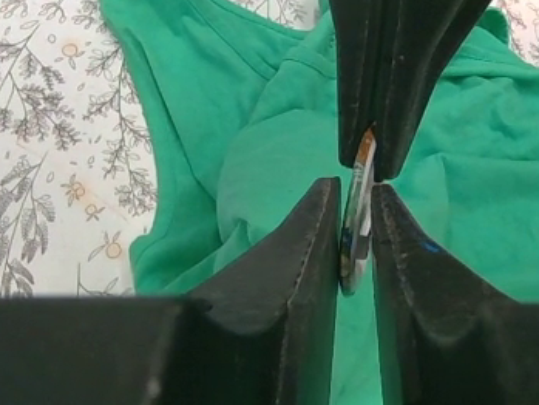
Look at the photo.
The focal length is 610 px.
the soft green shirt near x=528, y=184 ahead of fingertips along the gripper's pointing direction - 0.155 meters.
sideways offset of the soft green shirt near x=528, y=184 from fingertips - Right: 0.118 meters.
